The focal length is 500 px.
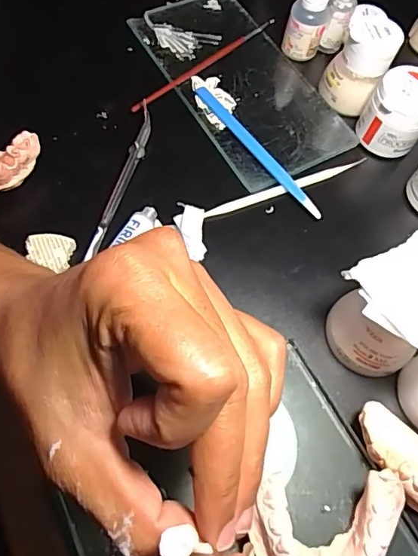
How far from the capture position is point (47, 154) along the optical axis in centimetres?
34.6

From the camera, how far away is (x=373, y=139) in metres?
0.359

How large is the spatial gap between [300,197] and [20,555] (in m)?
0.258

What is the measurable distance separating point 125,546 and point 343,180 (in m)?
0.283

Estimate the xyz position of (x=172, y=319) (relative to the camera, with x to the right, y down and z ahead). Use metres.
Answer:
(-0.010, 0.011, 0.143)

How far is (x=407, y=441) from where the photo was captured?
0.892ft

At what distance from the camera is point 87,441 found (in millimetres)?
166

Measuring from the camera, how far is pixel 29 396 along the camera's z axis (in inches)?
6.76

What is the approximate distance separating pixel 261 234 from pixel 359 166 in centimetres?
9.7

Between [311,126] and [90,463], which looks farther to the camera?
[311,126]

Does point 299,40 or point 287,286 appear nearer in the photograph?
point 287,286

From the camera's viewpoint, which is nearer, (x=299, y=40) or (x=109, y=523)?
(x=109, y=523)

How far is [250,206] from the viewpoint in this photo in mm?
342

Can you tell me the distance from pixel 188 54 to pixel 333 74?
0.118 m

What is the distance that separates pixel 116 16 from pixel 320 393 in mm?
336

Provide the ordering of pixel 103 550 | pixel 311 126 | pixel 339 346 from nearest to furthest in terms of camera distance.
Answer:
1. pixel 103 550
2. pixel 339 346
3. pixel 311 126

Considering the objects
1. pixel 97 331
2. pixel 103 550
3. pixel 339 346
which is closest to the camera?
pixel 97 331

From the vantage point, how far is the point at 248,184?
34.7 cm

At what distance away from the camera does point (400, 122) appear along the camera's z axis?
0.339 metres

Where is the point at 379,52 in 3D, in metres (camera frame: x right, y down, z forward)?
(0.121, -0.160, 0.340)

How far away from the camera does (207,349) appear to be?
14.1 cm

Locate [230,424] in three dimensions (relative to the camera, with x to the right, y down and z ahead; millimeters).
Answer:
(6, 44, 159)

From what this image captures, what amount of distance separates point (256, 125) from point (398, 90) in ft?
0.330
